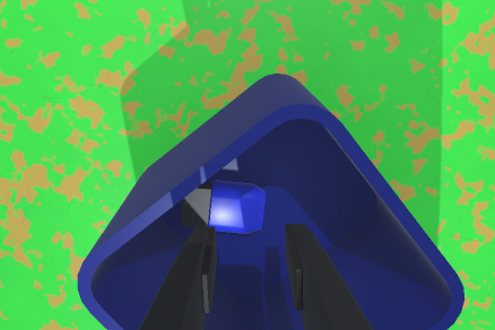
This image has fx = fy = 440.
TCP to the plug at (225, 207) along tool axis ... 60 mm
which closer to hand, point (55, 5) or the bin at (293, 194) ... the bin at (293, 194)
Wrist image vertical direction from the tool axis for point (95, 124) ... up
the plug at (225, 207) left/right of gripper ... left
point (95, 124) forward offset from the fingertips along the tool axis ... 76 mm
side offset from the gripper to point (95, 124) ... left 77 mm
